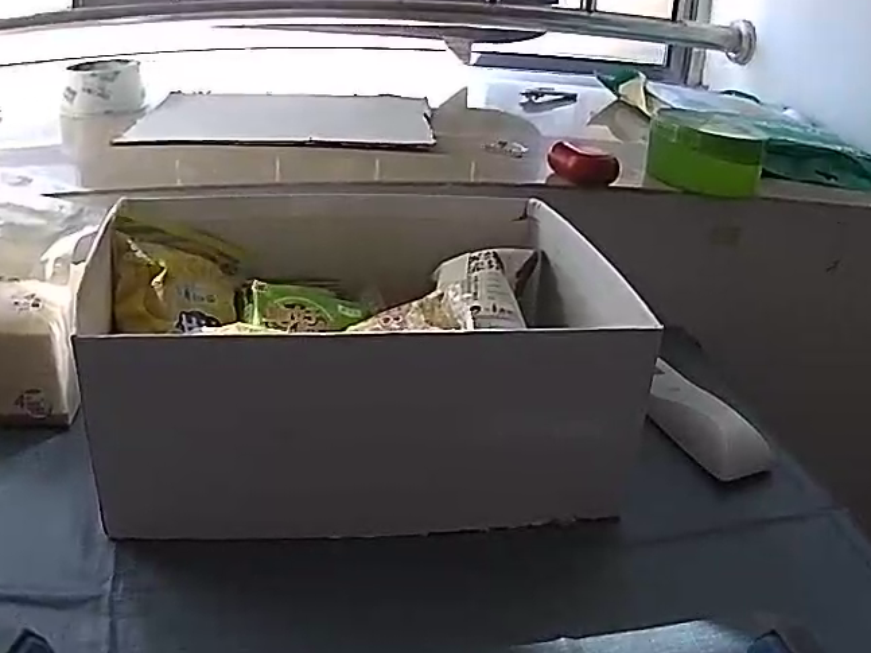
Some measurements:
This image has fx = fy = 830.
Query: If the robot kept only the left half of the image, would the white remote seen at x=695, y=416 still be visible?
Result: No
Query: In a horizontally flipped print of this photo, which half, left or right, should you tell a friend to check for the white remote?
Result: Left
